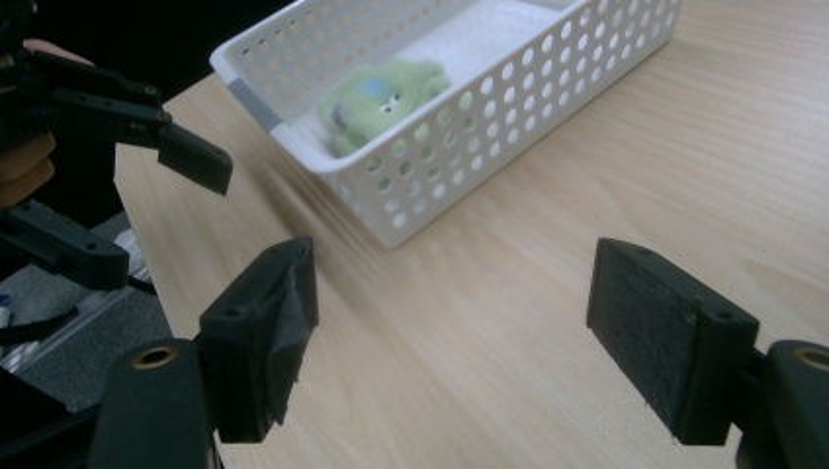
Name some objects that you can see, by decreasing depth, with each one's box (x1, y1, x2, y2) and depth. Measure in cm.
green plush toy: [317, 59, 450, 156], 28.7 cm
white plastic basket: [211, 0, 680, 248], 22.6 cm

